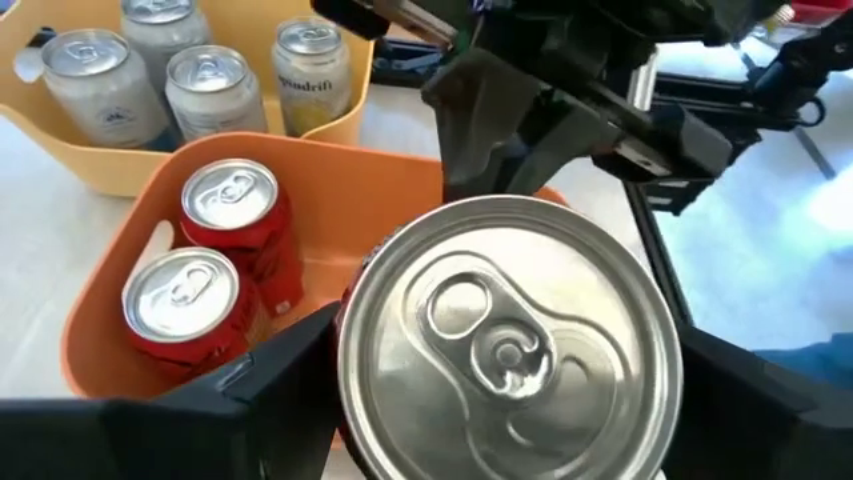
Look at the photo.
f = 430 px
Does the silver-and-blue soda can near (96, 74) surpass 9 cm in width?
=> no
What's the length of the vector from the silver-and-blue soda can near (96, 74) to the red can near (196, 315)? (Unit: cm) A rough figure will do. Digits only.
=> 23
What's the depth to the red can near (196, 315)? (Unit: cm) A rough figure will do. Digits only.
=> 23
